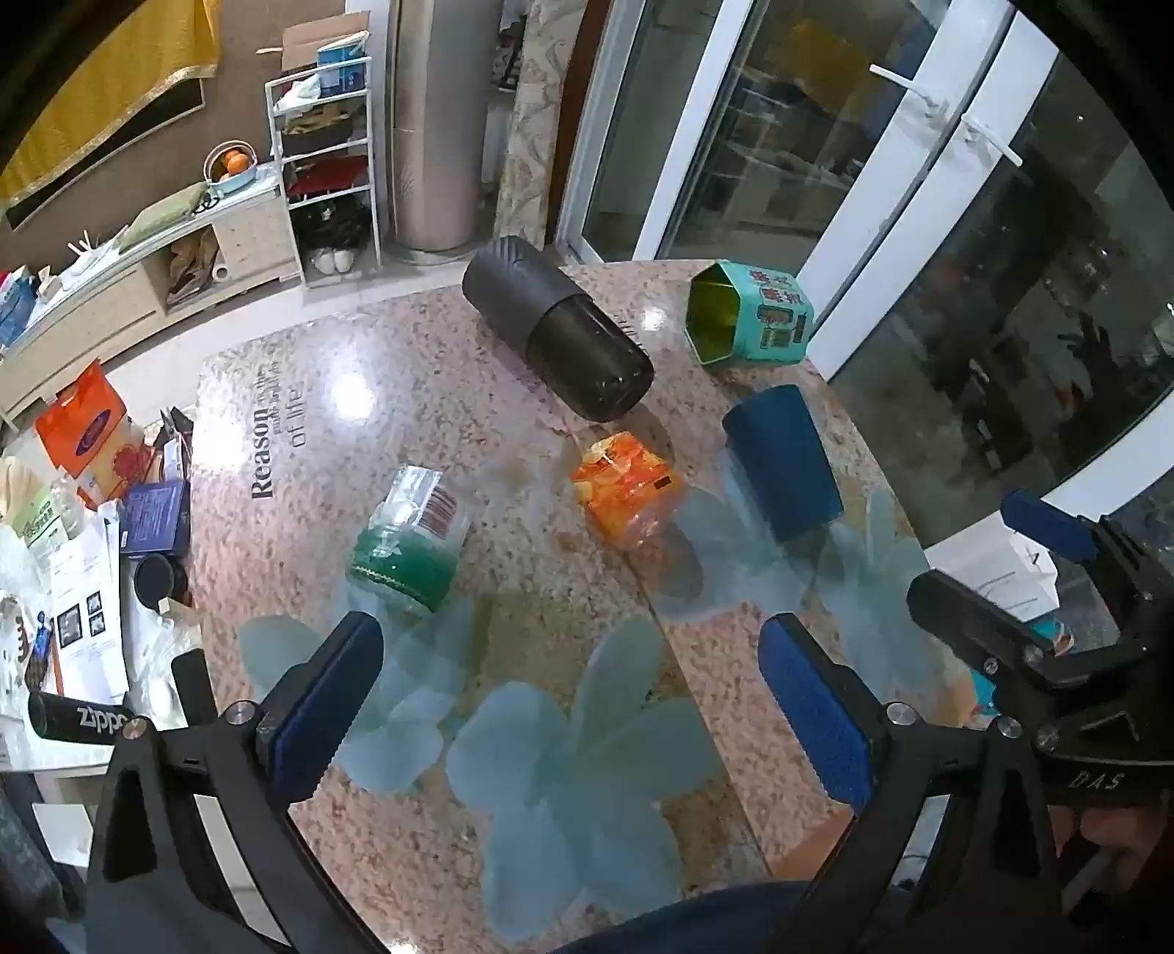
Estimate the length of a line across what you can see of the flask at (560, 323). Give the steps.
Actual size ≈ 7.4 cm
Endpoints: (522, 361), (589, 296)
Size in pixels = √((589 − 522)² + (361 − 296)²) = 93 px
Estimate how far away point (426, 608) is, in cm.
23.5
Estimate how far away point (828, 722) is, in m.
0.070
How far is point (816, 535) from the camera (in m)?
0.359
